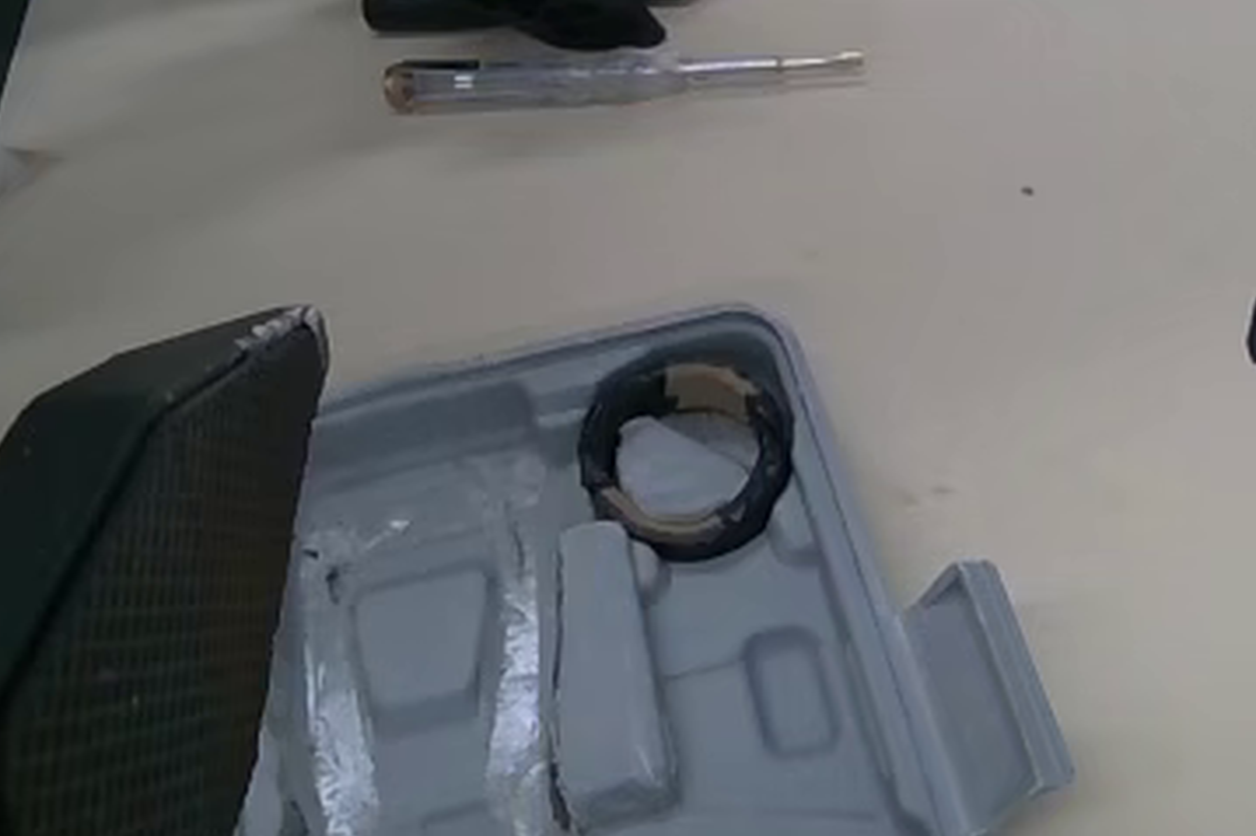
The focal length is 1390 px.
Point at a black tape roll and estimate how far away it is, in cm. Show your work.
Position in the image: (662, 386)
Opposite edges: (593, 404), (774, 503)
Size in the image = sqrt((774 - 593)**2 + (503 - 404)**2) = 206 px
Actual size ~ 4.5 cm
Depth = focal length * actual size / size in the image = 1390 * 4.5 / 206 = 30.4 cm
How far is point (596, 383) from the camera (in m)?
0.31
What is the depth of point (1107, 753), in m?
0.25
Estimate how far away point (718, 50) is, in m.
0.41
